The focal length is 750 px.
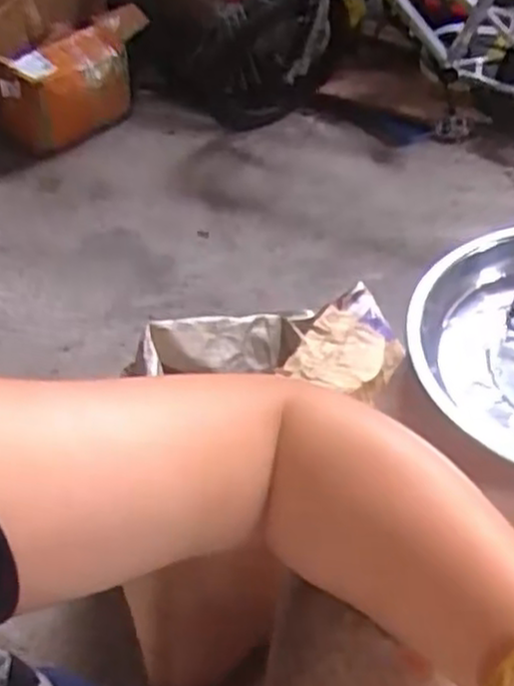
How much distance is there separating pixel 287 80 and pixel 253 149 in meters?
0.169

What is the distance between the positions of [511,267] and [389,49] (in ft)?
5.287

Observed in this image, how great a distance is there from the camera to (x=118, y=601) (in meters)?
0.995

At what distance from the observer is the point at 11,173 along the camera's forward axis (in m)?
1.649

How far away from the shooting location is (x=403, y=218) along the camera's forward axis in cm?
173.9

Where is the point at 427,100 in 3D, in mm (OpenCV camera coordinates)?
(424, -593, 1944)

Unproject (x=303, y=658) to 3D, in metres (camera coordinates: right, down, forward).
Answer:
(0.021, 0.140, 0.315)

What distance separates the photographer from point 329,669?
1.018ft

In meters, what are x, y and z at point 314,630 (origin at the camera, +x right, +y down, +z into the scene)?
(0.026, 0.131, 0.325)

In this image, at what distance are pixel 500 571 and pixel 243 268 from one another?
1360mm

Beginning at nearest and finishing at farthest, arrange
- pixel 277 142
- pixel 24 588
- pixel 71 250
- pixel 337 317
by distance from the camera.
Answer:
pixel 24 588 < pixel 337 317 < pixel 71 250 < pixel 277 142

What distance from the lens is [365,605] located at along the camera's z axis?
0.970 ft

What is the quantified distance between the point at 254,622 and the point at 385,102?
1447 millimetres

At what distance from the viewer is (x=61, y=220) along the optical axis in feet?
5.391

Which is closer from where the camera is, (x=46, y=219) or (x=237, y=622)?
(x=237, y=622)

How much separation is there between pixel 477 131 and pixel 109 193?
93.8cm

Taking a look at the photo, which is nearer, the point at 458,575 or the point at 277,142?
the point at 458,575

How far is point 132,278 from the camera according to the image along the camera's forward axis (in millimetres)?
1599

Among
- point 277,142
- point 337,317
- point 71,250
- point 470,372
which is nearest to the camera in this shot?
point 470,372

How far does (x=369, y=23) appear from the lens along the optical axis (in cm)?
196.5

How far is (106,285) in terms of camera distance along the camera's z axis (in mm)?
1604

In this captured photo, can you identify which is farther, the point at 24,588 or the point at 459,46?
the point at 459,46

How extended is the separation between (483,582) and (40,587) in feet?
0.517
